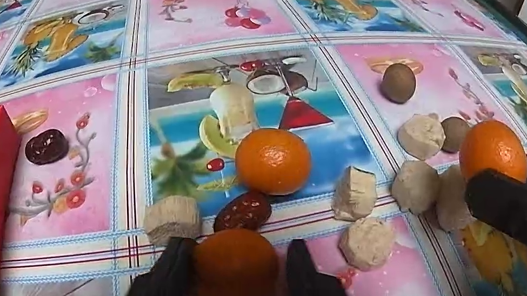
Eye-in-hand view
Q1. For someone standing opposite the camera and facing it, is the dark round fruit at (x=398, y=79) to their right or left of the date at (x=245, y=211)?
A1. left

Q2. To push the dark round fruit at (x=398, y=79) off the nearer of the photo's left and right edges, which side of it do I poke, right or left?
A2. left

